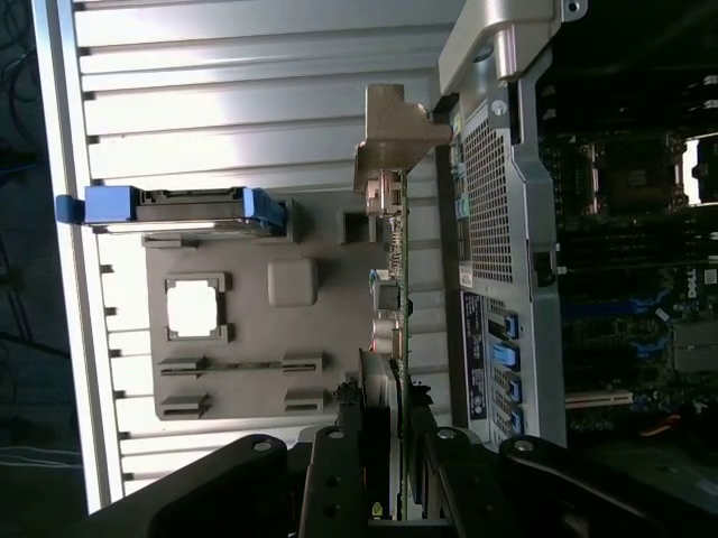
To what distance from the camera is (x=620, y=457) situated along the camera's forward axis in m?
0.374

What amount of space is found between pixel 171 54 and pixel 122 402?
333mm

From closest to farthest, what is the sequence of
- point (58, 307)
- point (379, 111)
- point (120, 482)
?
point (379, 111), point (120, 482), point (58, 307)

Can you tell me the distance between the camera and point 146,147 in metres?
0.410

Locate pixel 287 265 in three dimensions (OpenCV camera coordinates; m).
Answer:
(-0.042, -0.006, 0.269)

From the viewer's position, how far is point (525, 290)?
25.5 cm

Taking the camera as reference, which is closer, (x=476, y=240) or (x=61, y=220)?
(x=61, y=220)

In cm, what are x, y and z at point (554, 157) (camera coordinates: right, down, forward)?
(17.6, -10.5, 39.3)

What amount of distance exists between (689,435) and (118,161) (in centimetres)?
54.8

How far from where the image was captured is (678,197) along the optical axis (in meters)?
0.394

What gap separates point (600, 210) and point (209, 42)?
0.390 m

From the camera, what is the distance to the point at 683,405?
409 millimetres

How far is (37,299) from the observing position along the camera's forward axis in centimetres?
124.2

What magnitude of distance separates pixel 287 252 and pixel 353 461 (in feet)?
1.065

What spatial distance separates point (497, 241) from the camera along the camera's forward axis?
29.6 centimetres

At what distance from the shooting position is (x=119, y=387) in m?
0.420

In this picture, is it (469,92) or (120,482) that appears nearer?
(469,92)

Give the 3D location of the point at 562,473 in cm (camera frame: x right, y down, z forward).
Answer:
(4.2, 4.0, 8.9)

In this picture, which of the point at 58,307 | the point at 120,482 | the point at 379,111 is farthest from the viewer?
the point at 58,307

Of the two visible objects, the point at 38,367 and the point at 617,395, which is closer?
the point at 617,395

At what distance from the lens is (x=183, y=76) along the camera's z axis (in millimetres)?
407

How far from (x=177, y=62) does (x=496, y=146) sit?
0.307 meters

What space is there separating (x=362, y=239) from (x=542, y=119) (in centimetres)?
19.0
